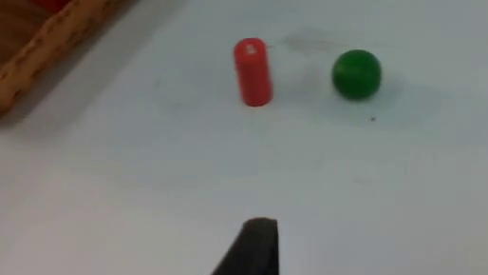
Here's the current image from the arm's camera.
<question>Looking at this photo, what's the depth of the ball at (356, 75)?
1) 78 cm
2) 123 cm
3) 50 cm
4) 32 cm</question>
<answer>3)</answer>
<question>Jaw opening for the ball at (356, 75)?
1) 2 cm
2) 4 cm
3) 3 cm</question>
<answer>2)</answer>
<question>The cylinder at (253, 73): how wide? Round it.</question>
<answer>3 cm</answer>
<question>The cylinder at (253, 73) — depth?
1) 24 cm
2) 49 cm
3) 97 cm
4) 192 cm</question>
<answer>2)</answer>
